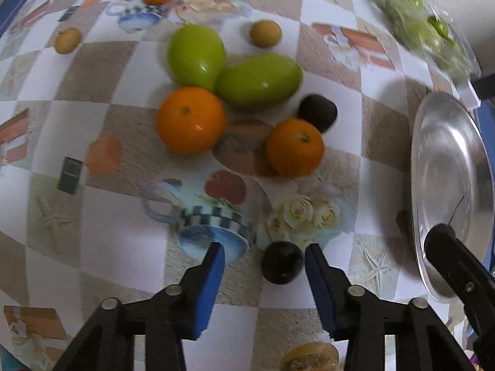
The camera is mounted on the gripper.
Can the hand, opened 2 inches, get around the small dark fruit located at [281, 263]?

Yes

